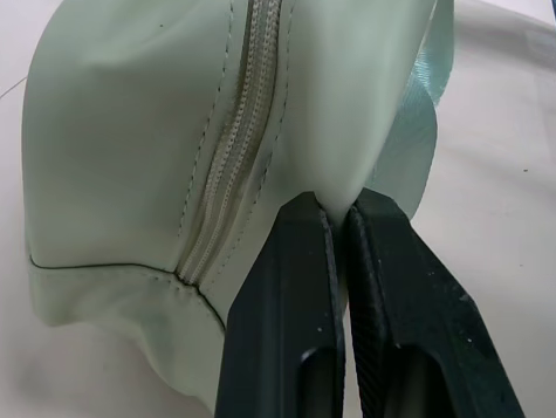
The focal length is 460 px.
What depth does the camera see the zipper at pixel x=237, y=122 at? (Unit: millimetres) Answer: Approximately 101 mm.
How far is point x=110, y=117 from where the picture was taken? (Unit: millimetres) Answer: Approximately 103 mm.
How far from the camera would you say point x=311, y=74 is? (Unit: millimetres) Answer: Approximately 90 mm.
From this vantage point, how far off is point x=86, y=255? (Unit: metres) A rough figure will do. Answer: Approximately 0.13 m.
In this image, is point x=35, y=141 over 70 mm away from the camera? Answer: Yes.
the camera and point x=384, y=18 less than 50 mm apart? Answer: No.
